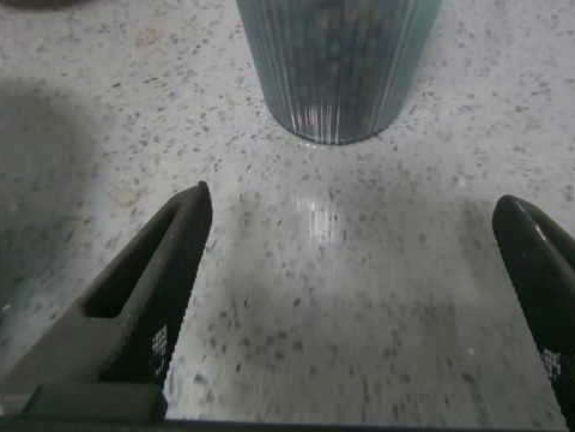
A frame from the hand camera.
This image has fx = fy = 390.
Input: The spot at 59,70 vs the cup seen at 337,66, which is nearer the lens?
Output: the cup seen at 337,66
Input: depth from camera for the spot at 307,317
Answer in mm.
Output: 148 mm
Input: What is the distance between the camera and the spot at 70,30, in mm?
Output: 227 mm
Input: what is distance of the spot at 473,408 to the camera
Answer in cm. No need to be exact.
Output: 13 cm
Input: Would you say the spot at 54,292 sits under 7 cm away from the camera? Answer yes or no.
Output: no
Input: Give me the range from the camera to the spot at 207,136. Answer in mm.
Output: 189 mm
